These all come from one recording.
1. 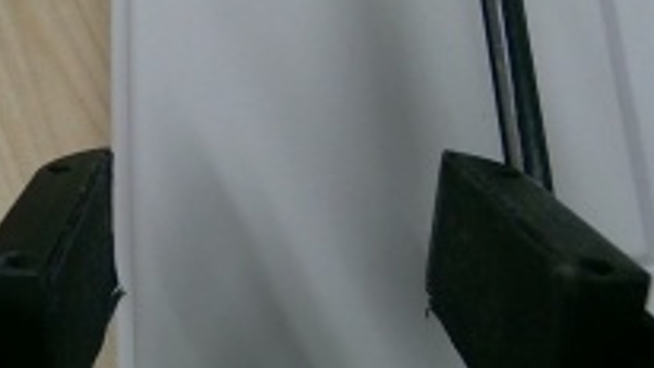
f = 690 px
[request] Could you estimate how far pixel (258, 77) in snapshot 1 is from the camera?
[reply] 0.162 meters
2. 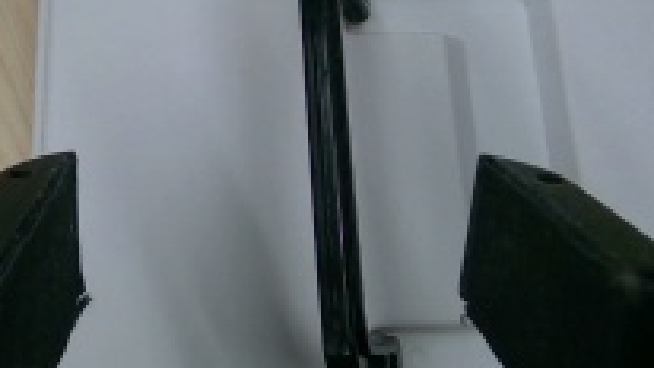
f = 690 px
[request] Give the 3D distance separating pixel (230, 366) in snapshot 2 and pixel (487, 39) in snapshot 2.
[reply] 0.119 meters
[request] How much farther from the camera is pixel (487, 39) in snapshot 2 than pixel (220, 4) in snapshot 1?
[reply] 0.050 meters
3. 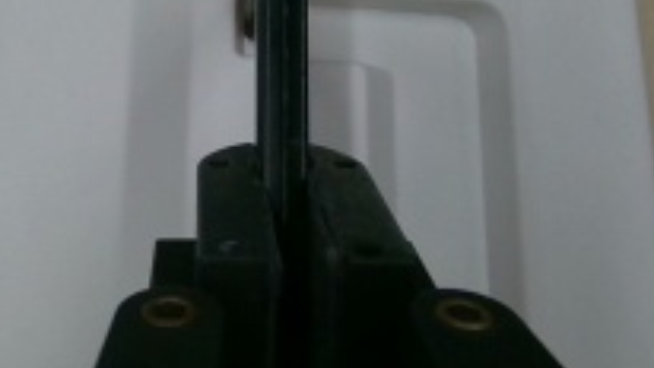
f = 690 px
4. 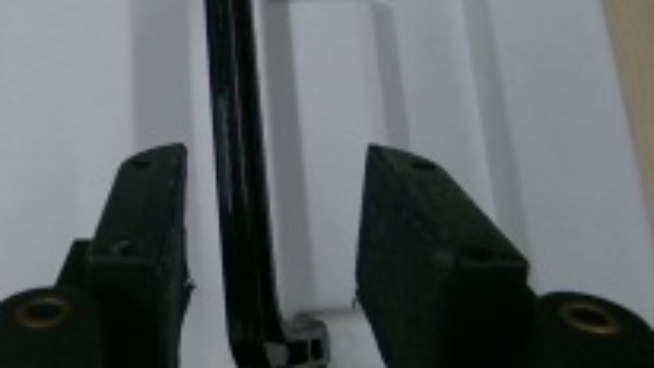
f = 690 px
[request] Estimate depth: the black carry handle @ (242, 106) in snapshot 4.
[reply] 0.134 meters
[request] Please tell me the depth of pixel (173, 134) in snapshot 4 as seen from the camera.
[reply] 0.168 meters
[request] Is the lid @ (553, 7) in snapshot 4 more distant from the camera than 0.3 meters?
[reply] no
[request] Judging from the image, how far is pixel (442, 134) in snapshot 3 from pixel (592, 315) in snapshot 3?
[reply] 0.048 meters
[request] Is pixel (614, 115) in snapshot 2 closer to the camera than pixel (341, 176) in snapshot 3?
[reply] no
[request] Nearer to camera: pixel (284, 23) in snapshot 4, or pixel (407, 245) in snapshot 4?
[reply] pixel (407, 245) in snapshot 4
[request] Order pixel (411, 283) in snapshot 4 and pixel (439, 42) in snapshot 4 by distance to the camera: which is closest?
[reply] pixel (411, 283) in snapshot 4
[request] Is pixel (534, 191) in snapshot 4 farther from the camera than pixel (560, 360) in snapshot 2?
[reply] yes
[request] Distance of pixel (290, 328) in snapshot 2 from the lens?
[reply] 0.181 meters
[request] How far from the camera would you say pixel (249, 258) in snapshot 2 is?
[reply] 0.183 meters
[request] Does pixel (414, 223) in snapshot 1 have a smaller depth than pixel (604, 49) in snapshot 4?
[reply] yes
